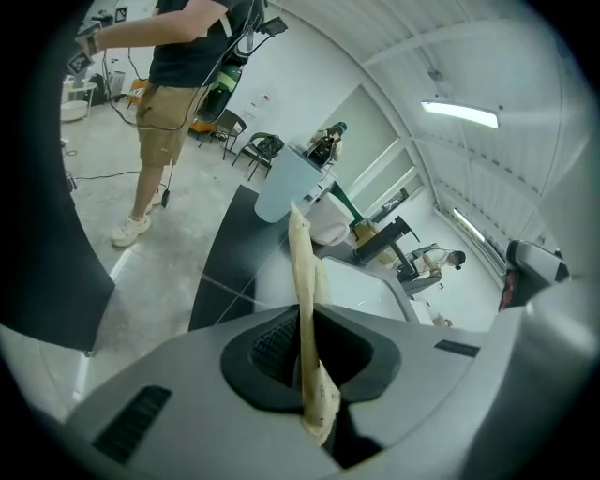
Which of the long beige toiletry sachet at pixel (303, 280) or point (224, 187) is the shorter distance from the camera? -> The long beige toiletry sachet at pixel (303, 280)
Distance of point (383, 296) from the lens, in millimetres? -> About 429 mm
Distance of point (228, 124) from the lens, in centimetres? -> About 149.1 cm
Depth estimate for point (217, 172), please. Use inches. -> About 60.4 in
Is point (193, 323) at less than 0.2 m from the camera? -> Yes
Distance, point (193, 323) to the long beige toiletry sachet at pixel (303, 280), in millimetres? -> About 107 mm
